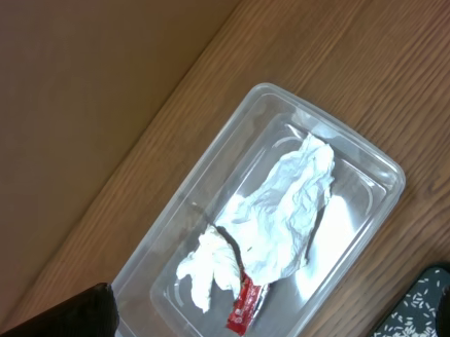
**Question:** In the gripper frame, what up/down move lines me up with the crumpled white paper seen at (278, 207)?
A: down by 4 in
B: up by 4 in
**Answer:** A

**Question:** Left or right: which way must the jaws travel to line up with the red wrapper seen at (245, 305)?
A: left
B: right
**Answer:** A

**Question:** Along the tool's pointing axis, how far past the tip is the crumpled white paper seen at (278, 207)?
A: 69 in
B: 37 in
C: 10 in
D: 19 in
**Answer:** C

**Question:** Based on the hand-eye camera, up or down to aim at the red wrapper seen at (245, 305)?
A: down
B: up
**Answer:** A

